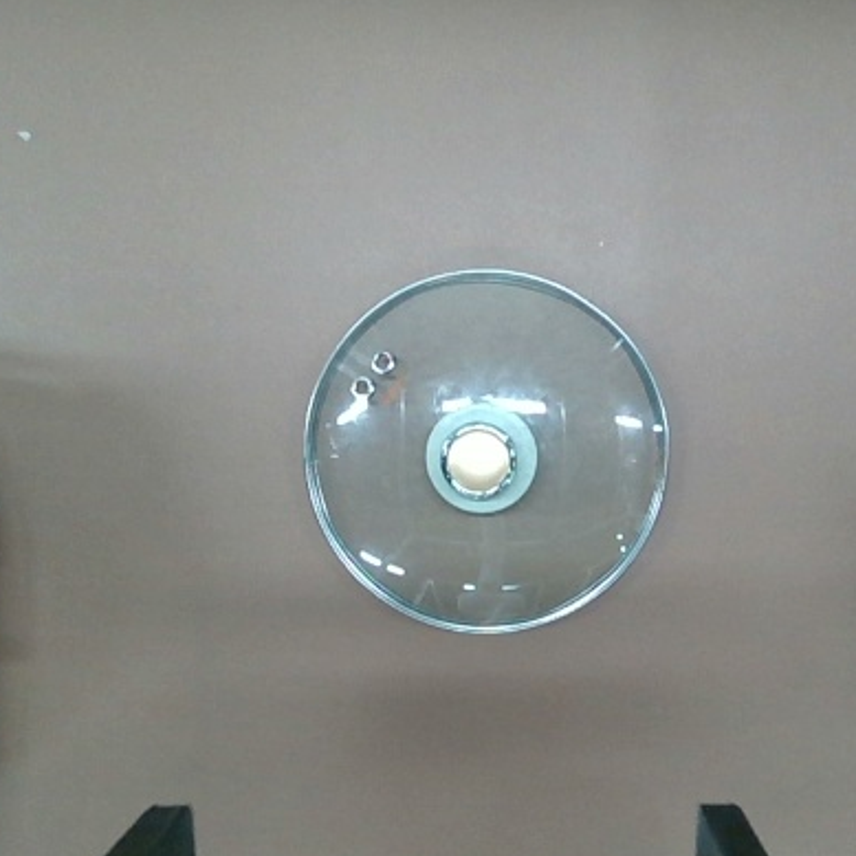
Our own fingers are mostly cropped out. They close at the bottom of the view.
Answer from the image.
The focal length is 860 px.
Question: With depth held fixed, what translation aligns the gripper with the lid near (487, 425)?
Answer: It needs 1 mm right and 77 mm up.

